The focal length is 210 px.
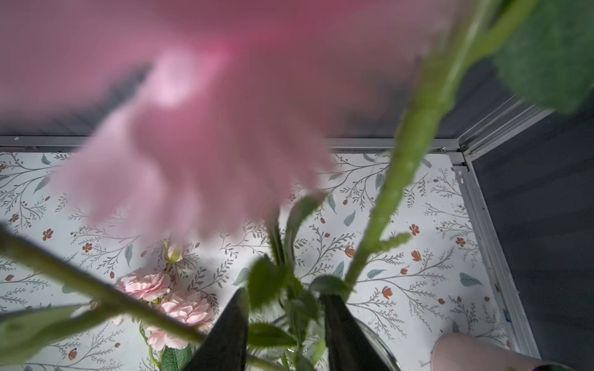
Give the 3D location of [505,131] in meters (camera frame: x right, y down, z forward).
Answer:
(0.377, -0.082, 0.359)

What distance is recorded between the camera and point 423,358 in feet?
0.942

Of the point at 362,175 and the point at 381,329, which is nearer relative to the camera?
the point at 381,329

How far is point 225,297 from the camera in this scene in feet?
1.019

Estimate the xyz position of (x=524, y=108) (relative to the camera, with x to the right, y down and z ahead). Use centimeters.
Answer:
(36.7, -10.6, 32.2)

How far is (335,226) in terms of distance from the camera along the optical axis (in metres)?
0.353

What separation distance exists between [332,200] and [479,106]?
0.285m

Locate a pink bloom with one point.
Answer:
[199,128]

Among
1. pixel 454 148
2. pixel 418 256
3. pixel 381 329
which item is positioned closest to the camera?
pixel 381 329

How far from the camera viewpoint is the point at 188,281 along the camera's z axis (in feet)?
1.043

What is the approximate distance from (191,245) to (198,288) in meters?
0.062

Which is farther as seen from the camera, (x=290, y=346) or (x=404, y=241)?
(x=404, y=241)

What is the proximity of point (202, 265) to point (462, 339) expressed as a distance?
38.0cm

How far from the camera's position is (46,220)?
1.147 ft

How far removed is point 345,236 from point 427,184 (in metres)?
0.183

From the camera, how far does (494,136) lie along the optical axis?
377 millimetres

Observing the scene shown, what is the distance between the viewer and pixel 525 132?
340mm

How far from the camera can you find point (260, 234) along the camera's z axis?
1.131 ft
